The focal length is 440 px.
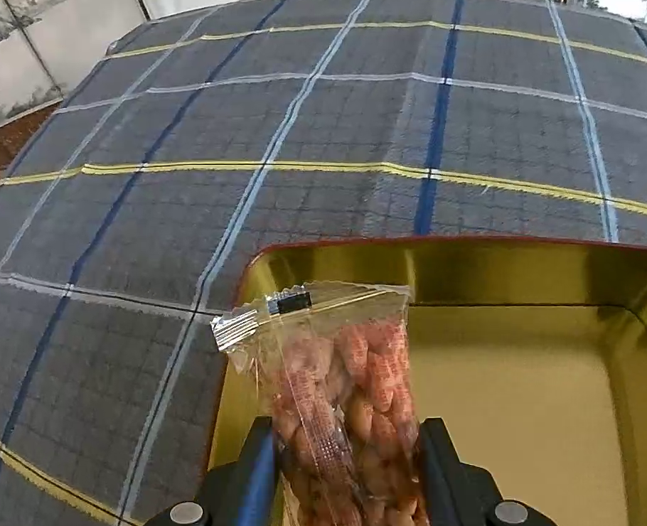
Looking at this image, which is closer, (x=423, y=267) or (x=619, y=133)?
(x=423, y=267)

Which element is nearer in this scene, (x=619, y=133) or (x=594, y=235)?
(x=594, y=235)

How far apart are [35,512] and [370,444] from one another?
0.196 metres

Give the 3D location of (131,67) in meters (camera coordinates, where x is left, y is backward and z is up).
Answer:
(0.225, -0.445, 0.235)

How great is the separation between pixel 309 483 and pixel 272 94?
0.302 m

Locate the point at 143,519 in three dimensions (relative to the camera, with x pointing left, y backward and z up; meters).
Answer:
(0.083, -0.159, -0.111)

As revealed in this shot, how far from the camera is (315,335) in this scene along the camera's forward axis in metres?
0.117

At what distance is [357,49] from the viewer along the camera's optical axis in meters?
0.357

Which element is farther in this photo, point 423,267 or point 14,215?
point 14,215

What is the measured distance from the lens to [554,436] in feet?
0.491

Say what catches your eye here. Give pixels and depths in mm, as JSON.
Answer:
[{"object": "desk", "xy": [352, 121], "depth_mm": 290}]

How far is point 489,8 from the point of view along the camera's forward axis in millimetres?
389

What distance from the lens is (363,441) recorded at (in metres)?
0.104

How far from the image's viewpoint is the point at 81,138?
0.369 meters

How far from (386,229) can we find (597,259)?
11.0 cm

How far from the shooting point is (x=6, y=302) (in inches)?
10.23

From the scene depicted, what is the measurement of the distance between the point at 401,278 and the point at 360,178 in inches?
3.88

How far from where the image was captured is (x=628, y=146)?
0.786 feet
